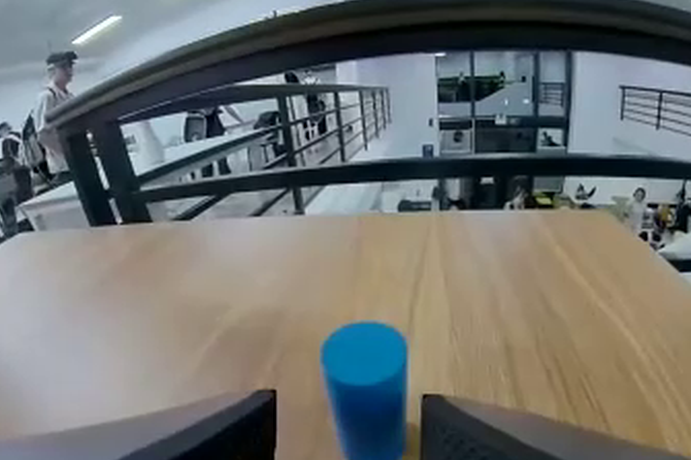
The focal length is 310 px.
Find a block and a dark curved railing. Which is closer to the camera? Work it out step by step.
Block: at (368, 397), depth ≈ 9.5 cm
Dark curved railing: at (562, 17), depth ≈ 29.9 cm
Depths: 9.5 < 29.9
Answer: block
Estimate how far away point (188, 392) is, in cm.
16.3
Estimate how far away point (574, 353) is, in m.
0.15
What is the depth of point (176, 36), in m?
4.25
